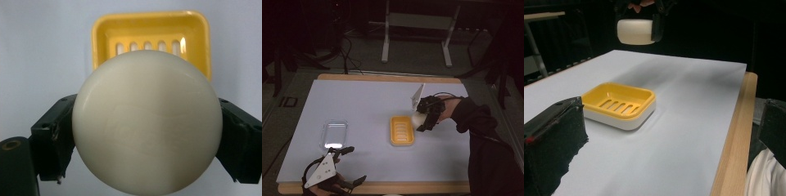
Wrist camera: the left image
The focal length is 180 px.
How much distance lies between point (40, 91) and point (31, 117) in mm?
36

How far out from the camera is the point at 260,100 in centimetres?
23.8

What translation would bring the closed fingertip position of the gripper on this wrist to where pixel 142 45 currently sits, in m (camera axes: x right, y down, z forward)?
(0.009, -0.072, 0.103)

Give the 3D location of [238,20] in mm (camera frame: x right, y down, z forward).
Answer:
(138, -100, 233)

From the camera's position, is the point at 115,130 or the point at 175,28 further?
the point at 175,28

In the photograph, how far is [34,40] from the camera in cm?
21.9

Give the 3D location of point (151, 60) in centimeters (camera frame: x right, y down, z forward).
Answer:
(0.9, -1.6, 7.5)

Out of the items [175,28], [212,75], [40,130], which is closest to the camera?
[40,130]

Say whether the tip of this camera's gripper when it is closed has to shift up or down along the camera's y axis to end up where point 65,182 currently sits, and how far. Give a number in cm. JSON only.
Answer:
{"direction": "down", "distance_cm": 10.2}

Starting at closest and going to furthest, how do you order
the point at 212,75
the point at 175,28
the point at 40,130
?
the point at 40,130
the point at 175,28
the point at 212,75

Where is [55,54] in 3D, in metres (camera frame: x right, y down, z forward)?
(-0.095, -0.056, 0.221)

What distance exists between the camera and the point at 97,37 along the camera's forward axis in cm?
19.2

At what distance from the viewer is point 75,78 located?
0.734ft

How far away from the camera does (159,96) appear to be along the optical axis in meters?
0.07

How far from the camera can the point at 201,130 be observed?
75mm

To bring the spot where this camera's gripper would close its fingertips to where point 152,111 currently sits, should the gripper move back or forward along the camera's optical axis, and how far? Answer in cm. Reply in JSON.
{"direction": "back", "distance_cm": 4.0}

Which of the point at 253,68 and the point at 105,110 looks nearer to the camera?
the point at 105,110

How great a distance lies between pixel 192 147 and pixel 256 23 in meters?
0.24

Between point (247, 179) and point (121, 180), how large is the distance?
52 mm

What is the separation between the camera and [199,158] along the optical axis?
77 mm

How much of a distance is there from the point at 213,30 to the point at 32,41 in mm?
231

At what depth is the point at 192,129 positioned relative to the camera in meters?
0.07

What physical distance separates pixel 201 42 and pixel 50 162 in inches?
7.62

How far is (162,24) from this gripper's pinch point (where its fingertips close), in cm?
13.4

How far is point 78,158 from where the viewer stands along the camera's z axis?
8.94 inches

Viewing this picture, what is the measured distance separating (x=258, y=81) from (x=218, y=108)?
8.13 inches
